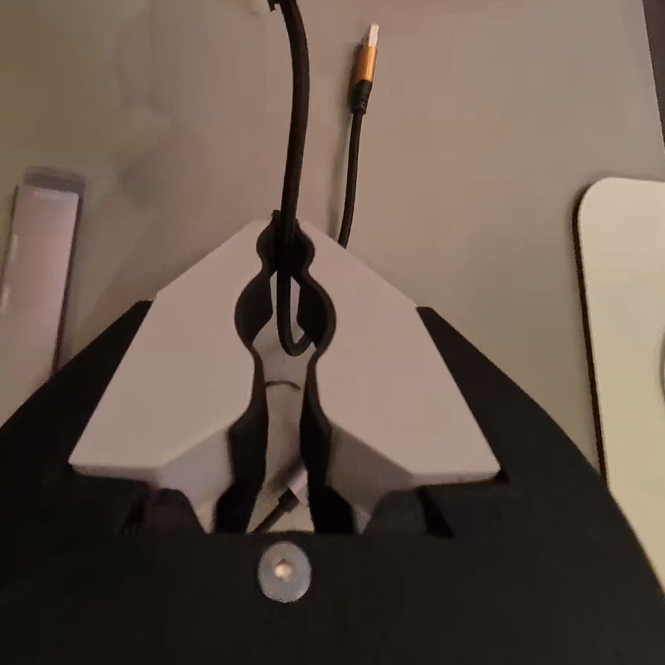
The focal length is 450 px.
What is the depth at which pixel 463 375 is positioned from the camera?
84mm

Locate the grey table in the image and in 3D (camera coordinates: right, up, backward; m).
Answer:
[471, 54], at (0.074, 0.150, -0.228)

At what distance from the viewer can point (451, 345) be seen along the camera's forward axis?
90 mm

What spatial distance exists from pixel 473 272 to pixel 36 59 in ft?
0.703

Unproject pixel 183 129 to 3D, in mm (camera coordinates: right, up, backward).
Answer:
(-63, 87, -172)

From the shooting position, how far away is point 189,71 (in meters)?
0.172

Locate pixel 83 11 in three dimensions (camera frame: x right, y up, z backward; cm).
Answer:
(-10.2, 13.2, -15.5)

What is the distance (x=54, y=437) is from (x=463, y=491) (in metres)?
0.060

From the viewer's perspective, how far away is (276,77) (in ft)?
0.615

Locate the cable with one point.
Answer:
(295, 106)

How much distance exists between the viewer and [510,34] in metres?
0.238

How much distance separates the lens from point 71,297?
0.159 meters

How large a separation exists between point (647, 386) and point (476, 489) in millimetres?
242

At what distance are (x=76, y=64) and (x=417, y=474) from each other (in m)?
0.192

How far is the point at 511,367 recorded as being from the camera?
0.237 meters

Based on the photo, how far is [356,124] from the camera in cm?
19.7
